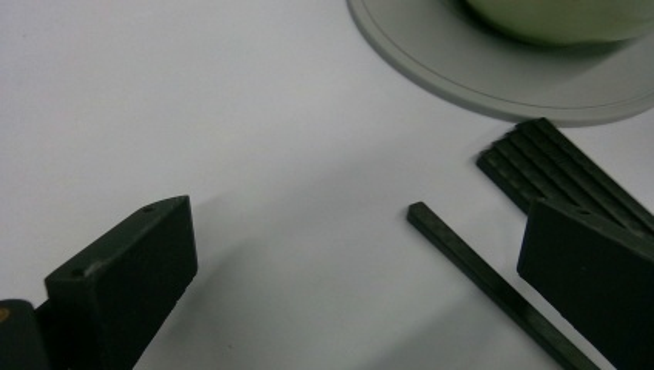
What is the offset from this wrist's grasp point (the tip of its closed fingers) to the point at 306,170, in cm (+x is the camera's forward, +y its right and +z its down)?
(0.3, -1.7, -1.3)

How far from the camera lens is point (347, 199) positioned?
112 mm

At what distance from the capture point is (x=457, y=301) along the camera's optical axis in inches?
3.86

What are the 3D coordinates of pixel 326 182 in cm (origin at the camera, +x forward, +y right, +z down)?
(11.5, 0.0, -0.1)

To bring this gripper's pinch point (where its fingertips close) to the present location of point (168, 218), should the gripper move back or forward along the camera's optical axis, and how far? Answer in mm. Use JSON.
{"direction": "back", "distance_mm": 40}

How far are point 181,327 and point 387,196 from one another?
2.92 inches

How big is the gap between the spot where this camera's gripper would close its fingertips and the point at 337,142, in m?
0.03

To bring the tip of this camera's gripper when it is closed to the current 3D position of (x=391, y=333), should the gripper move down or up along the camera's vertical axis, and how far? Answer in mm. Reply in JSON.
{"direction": "down", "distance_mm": 35}

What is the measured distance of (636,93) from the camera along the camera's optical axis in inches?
5.01

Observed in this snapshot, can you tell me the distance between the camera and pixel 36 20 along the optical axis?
0.491ft

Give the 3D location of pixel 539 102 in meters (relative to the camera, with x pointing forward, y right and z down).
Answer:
(0.125, 0.080, -0.031)

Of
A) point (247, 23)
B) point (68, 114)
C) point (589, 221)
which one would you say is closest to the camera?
point (589, 221)

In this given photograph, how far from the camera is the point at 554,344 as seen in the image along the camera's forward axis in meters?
0.09

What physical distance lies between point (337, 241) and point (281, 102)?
0.06 metres

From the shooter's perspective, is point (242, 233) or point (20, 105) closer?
point (242, 233)

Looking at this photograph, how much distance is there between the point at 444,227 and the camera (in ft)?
0.34

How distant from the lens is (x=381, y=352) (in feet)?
0.30

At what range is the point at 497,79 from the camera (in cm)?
12.9

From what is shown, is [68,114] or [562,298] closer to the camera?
[562,298]

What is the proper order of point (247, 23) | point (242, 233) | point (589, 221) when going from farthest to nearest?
1. point (247, 23)
2. point (242, 233)
3. point (589, 221)

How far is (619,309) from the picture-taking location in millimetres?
62

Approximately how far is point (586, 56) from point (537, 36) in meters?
0.03

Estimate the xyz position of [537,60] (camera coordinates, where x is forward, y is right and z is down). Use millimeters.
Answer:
(133, 85, -50)

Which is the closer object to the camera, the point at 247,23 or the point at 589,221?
the point at 589,221

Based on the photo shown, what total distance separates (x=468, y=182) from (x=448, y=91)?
37 millimetres

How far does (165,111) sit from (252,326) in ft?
0.28

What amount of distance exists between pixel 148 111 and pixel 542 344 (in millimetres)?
152
